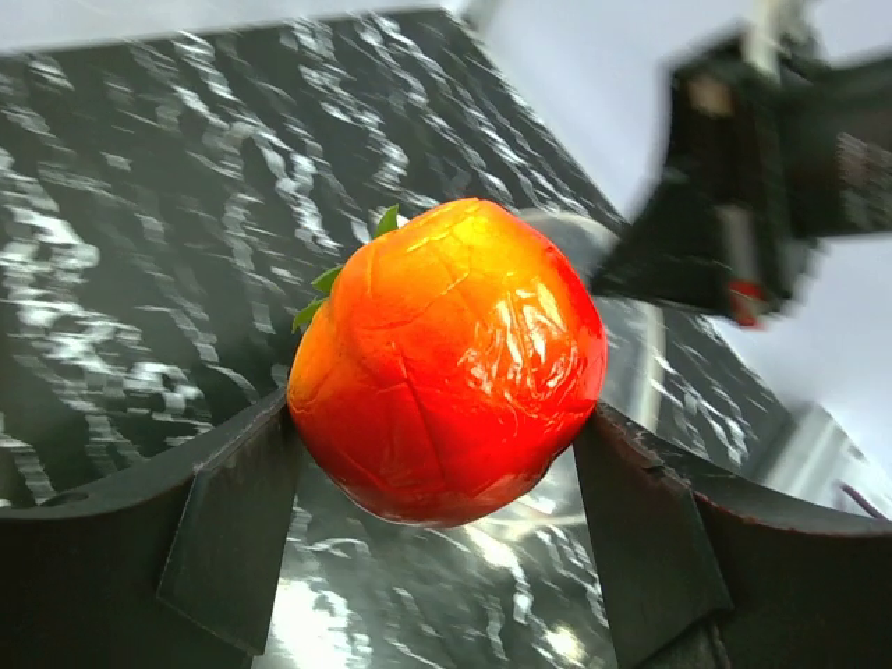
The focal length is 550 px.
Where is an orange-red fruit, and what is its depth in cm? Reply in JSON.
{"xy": [450, 363], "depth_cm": 10.3}
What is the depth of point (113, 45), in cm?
50.1
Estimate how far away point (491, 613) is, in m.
0.42
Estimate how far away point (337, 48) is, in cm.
62.8
